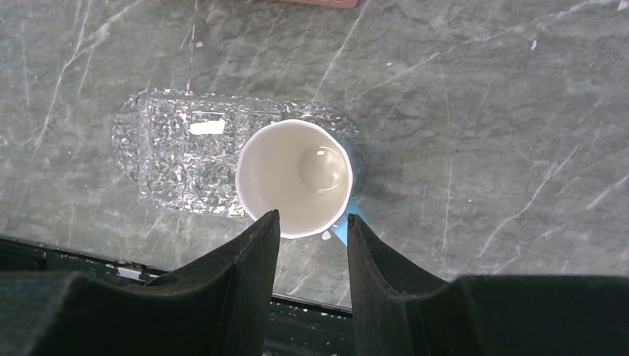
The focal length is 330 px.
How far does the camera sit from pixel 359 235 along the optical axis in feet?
0.361

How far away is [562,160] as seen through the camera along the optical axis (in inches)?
11.66

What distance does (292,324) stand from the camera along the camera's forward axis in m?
0.361

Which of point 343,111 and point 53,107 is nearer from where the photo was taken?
point 343,111

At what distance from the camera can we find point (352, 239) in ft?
0.372

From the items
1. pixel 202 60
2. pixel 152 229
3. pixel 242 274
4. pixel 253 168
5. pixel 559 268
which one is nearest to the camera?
pixel 242 274

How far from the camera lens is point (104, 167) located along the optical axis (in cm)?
39.7

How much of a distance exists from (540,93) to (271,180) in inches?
10.01

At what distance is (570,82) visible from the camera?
0.290 metres

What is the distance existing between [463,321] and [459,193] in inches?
12.27

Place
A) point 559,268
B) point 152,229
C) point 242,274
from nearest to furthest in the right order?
1. point 242,274
2. point 559,268
3. point 152,229

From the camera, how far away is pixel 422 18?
312mm

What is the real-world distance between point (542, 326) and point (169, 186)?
29.3cm

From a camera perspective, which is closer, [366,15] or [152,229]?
[366,15]

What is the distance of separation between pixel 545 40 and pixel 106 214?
497mm

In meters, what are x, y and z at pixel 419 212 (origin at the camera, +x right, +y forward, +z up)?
(0.103, 0.326, -0.034)

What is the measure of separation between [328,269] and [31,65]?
428 millimetres

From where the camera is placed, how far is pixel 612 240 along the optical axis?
0.293 m

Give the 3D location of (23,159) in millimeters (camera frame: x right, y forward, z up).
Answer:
(-361, 421, 22)

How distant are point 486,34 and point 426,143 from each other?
4.44 inches

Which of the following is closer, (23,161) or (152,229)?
(152,229)

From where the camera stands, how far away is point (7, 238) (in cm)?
43.3

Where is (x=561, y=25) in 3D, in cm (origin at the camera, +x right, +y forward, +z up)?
(22.1, 28.8, 13.6)
